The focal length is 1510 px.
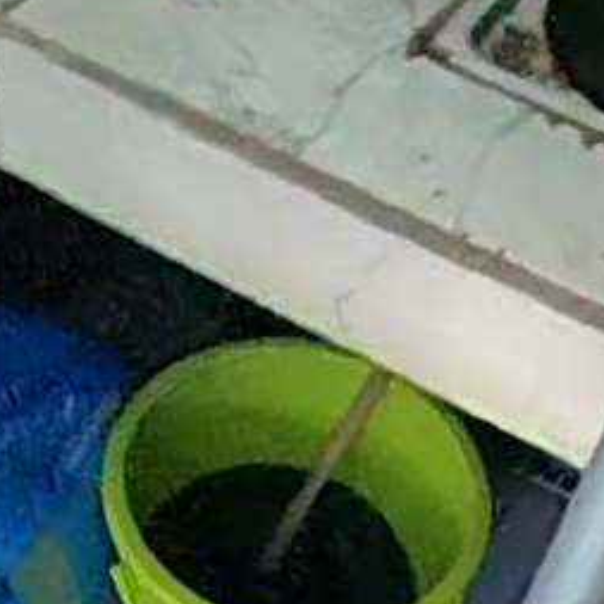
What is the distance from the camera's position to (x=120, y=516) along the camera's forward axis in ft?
4.122

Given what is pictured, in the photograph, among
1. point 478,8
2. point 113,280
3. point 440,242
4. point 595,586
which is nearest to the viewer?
point 595,586

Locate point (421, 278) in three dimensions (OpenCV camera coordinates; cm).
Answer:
(5.9, -1.1, 76.5)

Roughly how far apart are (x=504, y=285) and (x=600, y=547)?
31.7cm

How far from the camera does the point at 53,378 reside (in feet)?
4.184

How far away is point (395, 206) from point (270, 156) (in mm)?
67

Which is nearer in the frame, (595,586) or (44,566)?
(595,586)

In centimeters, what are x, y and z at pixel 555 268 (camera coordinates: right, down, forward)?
(12.0, -1.5, 74.4)

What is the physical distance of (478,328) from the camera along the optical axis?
767 millimetres

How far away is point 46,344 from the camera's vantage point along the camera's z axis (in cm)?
127.2

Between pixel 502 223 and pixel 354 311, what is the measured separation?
0.301ft

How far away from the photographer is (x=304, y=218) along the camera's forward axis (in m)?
0.768

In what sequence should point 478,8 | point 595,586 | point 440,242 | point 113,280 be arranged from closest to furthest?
1. point 595,586
2. point 440,242
3. point 478,8
4. point 113,280

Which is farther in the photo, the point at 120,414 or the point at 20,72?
the point at 120,414

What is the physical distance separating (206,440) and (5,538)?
209 mm

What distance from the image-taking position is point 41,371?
127.4cm

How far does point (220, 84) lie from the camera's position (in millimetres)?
798

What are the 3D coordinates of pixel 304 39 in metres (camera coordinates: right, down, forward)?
(0.000, -0.140, 0.834)

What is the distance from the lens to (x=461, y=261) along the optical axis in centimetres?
74.7

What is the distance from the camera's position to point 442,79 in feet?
2.683

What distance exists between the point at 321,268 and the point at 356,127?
0.074m

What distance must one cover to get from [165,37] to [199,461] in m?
0.666
